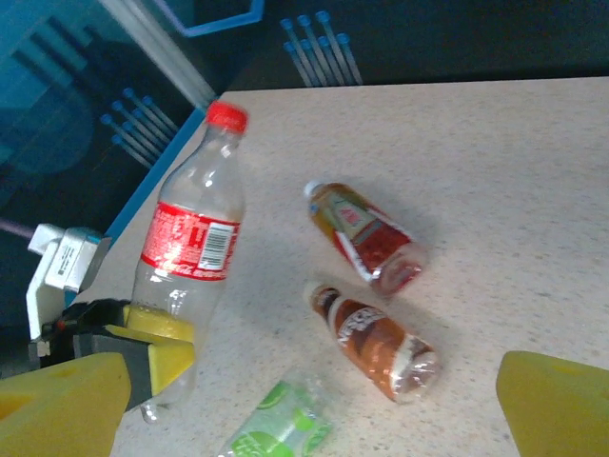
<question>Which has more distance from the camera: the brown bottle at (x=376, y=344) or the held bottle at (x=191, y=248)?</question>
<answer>the brown bottle</answer>
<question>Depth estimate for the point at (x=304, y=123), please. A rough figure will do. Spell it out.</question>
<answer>sixty-four centimetres</answer>
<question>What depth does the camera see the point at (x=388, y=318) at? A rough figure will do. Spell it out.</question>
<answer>thirty-five centimetres</answer>
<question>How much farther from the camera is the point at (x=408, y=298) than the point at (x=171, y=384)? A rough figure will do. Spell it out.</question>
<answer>thirteen centimetres</answer>
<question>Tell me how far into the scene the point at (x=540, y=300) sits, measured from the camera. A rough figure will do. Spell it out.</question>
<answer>thirty-four centimetres</answer>
